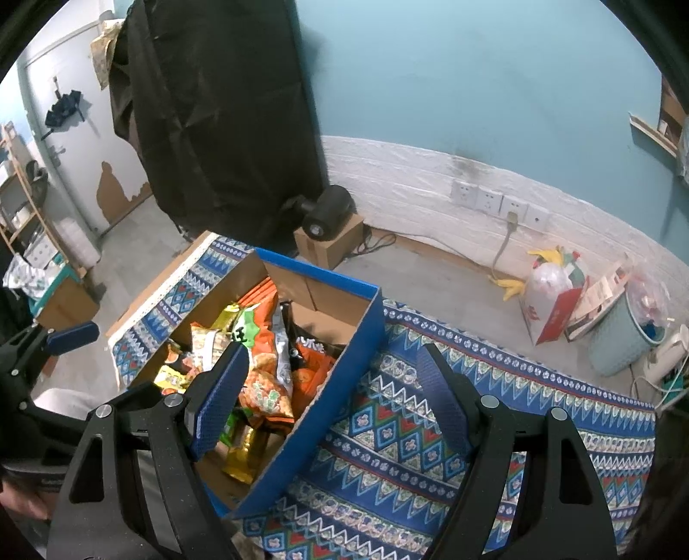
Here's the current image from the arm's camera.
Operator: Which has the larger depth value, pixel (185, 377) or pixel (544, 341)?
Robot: Pixel (544, 341)
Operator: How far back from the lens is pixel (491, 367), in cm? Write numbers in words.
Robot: Thirty-two centimetres
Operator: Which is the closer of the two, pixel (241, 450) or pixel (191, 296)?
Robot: Pixel (241, 450)
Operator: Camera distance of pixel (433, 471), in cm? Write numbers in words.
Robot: Twenty-five centimetres
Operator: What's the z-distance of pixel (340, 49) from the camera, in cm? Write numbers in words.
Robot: Sixty centimetres
